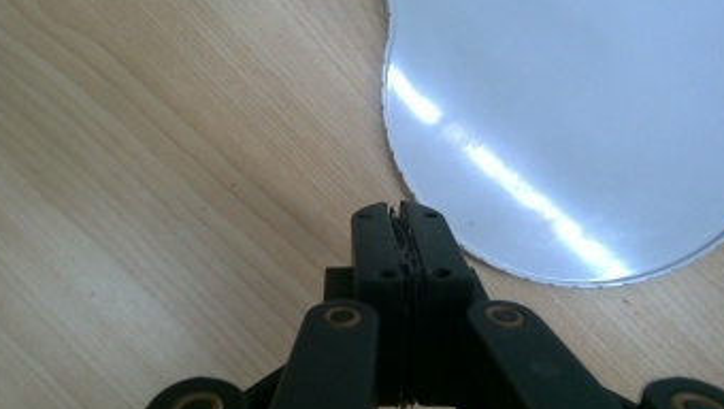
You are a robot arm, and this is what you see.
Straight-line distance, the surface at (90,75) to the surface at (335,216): 140 mm.
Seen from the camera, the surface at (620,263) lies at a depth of 194 mm.
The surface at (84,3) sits 227 mm from the camera.
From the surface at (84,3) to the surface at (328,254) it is 173 mm.
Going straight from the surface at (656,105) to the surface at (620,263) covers 68 mm.
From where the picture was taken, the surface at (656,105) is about 195 mm away.
